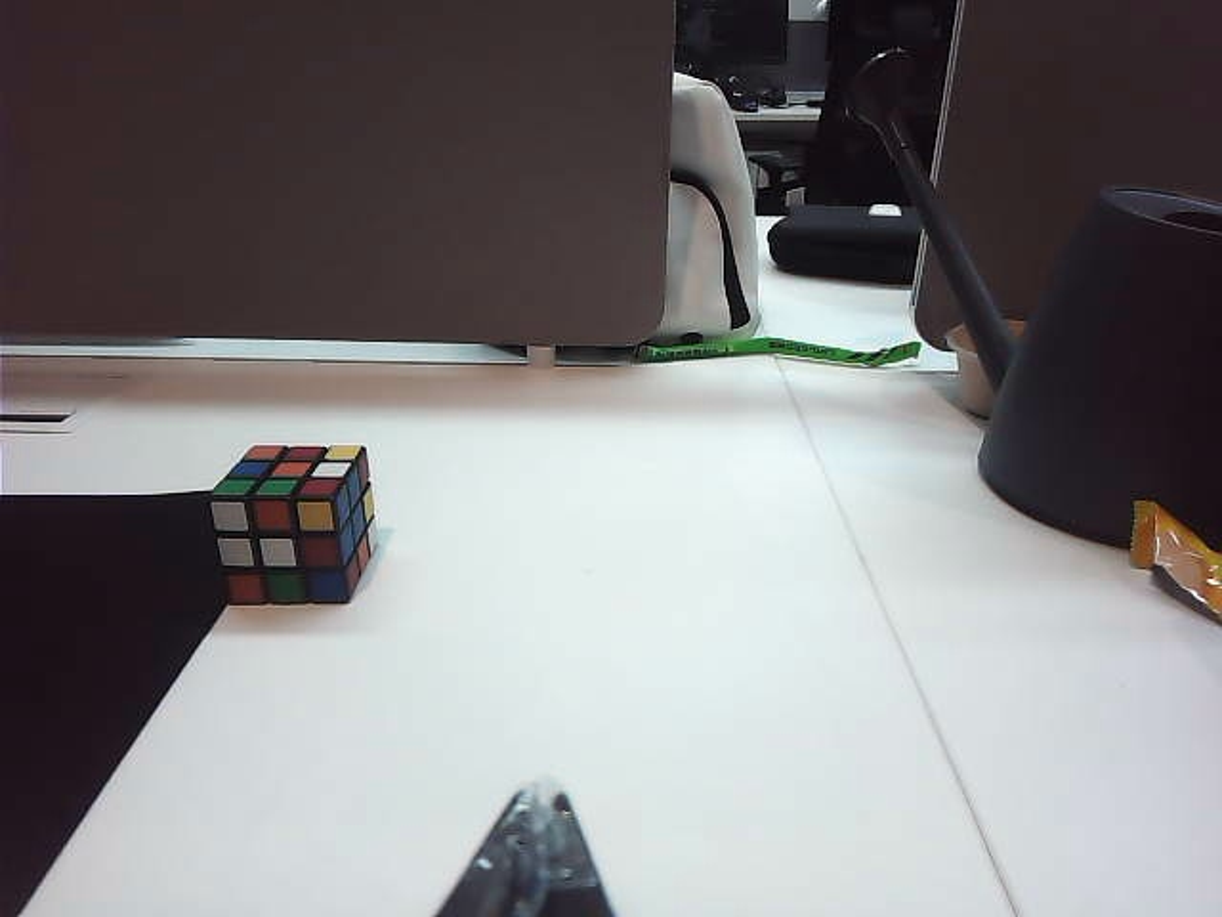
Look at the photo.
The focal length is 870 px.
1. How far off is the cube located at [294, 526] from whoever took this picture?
It's 396mm away.
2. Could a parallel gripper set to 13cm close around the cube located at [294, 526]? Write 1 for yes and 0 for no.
1
